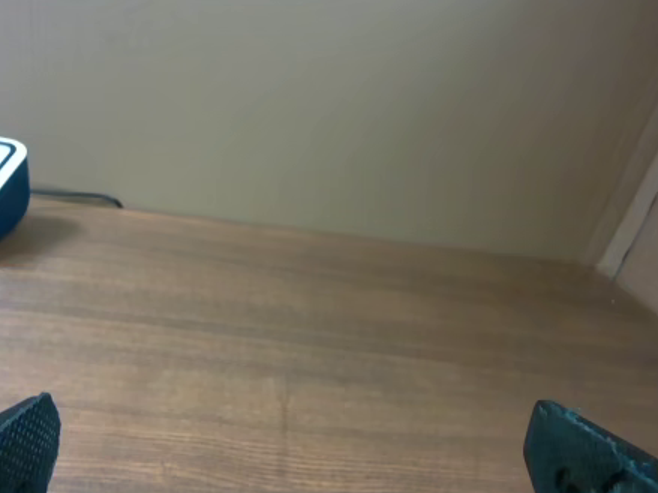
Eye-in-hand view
How far is the spot at pixel (592, 420) from where the picture was taken?
[1] 42.3 cm
[2] 27.8 cm
[3] 12.1 cm
[4] 18.3 cm
=> [1]
Which is farther out, the spot at pixel (270, 453) or the spot at pixel (191, 306)?
[1] the spot at pixel (191, 306)
[2] the spot at pixel (270, 453)
=> [1]
Assess if the spot at pixel (628, 237) is at a larger distance from the camera than the spot at pixel (314, 159).
[1] No
[2] Yes
=> [2]
camera to the spot at pixel (582, 292) distance pls
[1] 137.2 cm
[2] 65.9 cm
[3] 31.6 cm
=> [2]
Judge whether the spot at pixel (606, 32) lies more than 20 cm away from the camera.
[1] No
[2] Yes
=> [2]
How far does the spot at pixel (592, 420) sit from the spot at pixel (270, 453)?
[1] 28.0 cm
[2] 59.9 cm
[3] 127.9 cm
=> [1]
Estimate how far the spot at pixel (606, 32) lies from the spot at pixel (191, 306) in the physical scene.
[1] 30.2 cm
[2] 57.8 cm
=> [2]
How far is the spot at pixel (582, 292) located from the spot at pixel (628, 237)?
[1] 18.6 cm
[2] 9.4 cm
[3] 13.2 cm
=> [3]
